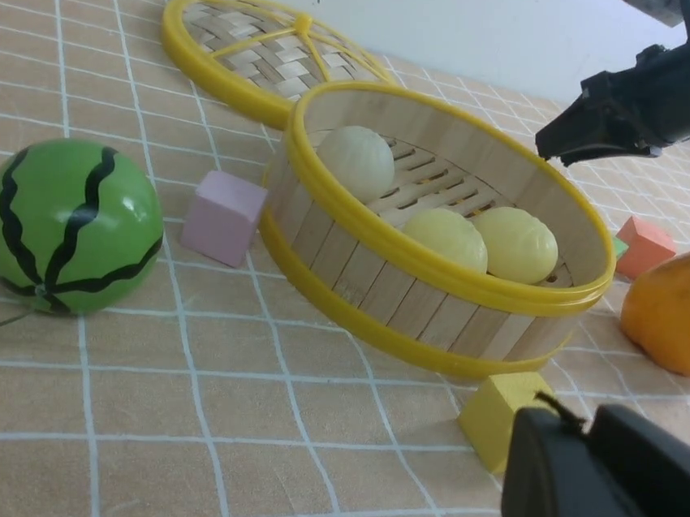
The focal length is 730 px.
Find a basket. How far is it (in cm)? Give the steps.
Position in the image: (468, 324)
Edge pixels: (278, 150), (578, 318)
Apparent size = √((578 - 278)² + (318 - 150)²) = 344 px
Real size ≈ 19.3 cm
Distance from the camera = focal length × real size / apparent size = 730 × 19.3 / 344 = 41.0 cm
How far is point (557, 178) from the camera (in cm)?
52.4
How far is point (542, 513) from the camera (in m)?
0.098
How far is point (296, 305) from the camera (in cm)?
40.4
